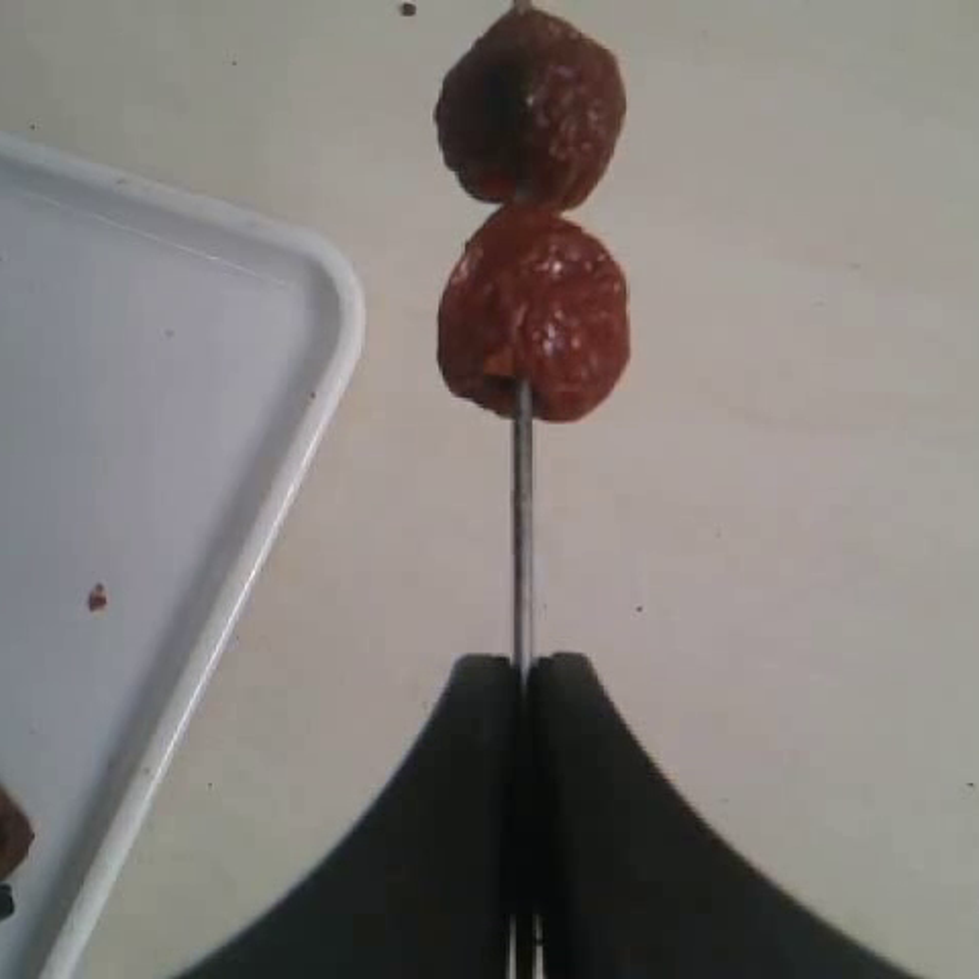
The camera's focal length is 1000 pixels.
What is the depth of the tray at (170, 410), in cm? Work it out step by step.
Real size: about 19.9 cm
Edges: (114, 170), (114, 886)
Apparent size = 886 - 170 = 716 px
Depth = focal length * real size / apparent size = 1000 * 19.9 / 716 = 27.8 cm
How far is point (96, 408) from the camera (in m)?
0.289
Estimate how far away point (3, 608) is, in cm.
27.9
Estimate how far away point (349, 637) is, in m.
0.253
